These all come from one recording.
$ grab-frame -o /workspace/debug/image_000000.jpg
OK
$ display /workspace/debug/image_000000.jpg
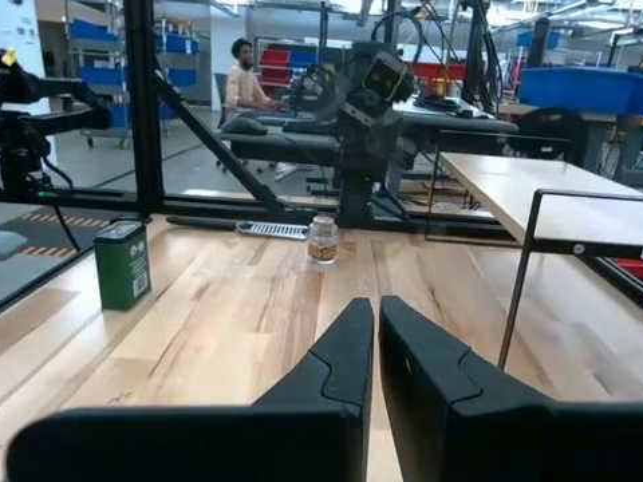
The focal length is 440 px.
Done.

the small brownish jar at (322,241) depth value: 601 millimetres
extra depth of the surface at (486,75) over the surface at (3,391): 1050 millimetres
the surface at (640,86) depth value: 2322 millimetres
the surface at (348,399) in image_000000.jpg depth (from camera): 59 millimetres
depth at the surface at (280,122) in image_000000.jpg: 1336 millimetres
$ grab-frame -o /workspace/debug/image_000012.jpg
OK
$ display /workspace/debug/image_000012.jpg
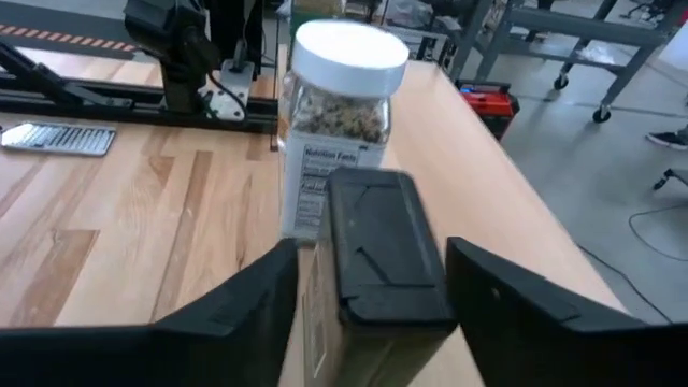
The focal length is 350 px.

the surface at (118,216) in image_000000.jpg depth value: 756 millimetres
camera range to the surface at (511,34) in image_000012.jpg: 2796 millimetres
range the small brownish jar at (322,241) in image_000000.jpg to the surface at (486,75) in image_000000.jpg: 1095 millimetres
